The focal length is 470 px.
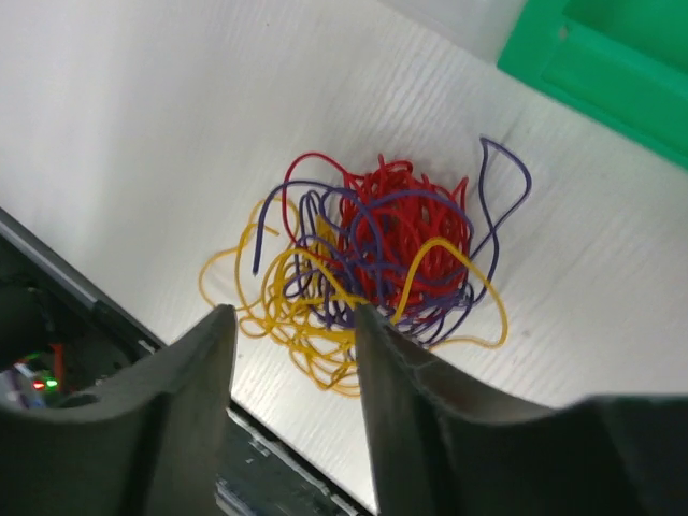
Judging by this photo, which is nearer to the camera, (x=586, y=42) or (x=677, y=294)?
(x=586, y=42)

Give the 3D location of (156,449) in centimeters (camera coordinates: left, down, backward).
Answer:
(2.8, 2.9, -6.6)

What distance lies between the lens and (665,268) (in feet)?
0.655

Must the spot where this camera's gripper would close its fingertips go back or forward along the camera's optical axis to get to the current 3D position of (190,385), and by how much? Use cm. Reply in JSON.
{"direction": "back", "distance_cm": 6.1}

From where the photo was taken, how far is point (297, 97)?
23.4cm

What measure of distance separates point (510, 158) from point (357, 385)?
0.141m

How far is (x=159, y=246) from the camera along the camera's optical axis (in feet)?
0.957

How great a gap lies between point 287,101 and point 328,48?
32 millimetres

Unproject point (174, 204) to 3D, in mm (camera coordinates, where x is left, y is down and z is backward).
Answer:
(105, -33, -279)

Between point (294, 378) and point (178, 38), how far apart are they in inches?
8.15

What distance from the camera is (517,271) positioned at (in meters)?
0.220

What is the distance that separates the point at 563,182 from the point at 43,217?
13.35 inches

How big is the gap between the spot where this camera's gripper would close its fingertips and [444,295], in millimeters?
72

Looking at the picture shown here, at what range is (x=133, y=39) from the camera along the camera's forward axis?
25.9 centimetres

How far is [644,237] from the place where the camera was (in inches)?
7.85

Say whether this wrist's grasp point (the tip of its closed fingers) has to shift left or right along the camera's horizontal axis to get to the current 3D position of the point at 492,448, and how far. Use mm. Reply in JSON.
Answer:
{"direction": "right", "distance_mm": 32}

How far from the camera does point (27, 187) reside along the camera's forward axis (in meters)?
0.323

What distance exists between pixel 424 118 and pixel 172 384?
0.569ft

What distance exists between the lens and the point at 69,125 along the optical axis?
0.293m

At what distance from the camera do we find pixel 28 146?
1.022 feet

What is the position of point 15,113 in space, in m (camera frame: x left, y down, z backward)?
(0.234, -0.104, -0.308)

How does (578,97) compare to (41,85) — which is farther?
(41,85)

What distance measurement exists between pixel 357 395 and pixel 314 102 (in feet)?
0.528

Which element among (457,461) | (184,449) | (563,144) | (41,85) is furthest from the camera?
(41,85)

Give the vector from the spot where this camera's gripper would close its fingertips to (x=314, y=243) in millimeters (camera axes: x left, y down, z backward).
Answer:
(-3, -24, -64)

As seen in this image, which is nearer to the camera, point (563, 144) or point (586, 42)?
point (586, 42)

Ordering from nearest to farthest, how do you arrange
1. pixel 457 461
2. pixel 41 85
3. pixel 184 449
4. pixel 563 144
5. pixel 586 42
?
1. pixel 457 461
2. pixel 184 449
3. pixel 586 42
4. pixel 563 144
5. pixel 41 85
